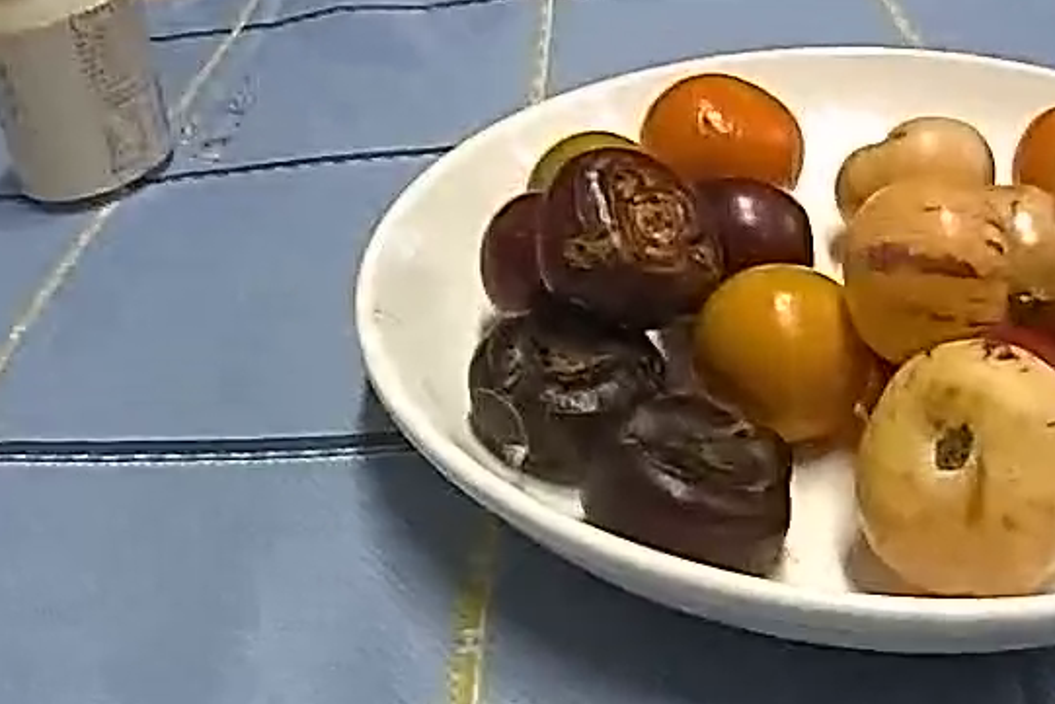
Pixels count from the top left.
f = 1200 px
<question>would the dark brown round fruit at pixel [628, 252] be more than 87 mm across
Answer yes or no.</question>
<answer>no</answer>
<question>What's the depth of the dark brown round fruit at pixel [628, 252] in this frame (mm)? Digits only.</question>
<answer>252</answer>
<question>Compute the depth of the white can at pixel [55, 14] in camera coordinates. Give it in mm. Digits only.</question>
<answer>374</answer>
